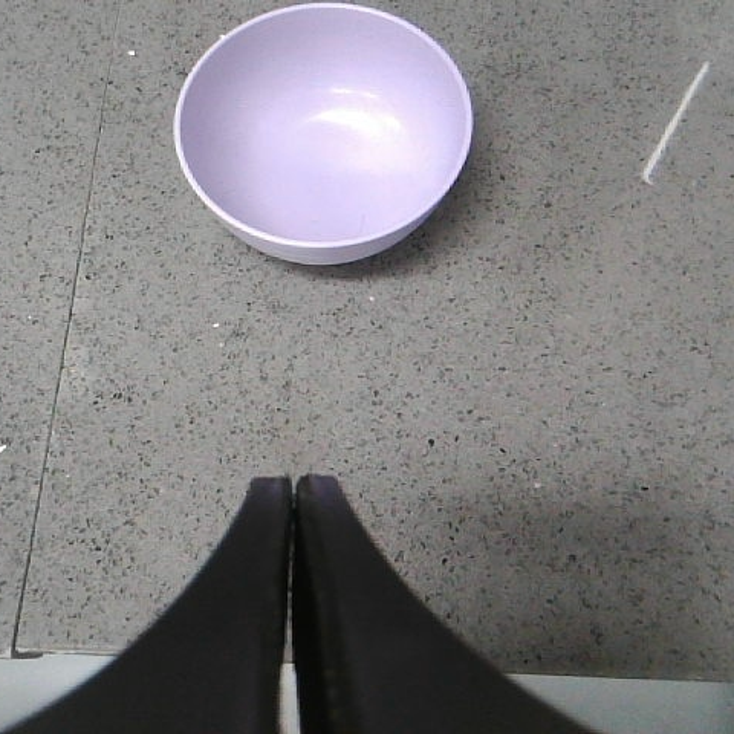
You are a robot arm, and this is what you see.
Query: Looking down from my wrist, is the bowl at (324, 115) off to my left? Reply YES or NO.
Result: NO
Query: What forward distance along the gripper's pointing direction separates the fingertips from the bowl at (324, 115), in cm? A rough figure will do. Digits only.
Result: 31
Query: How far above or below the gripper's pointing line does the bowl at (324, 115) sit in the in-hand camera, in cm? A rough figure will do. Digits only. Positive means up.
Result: 4
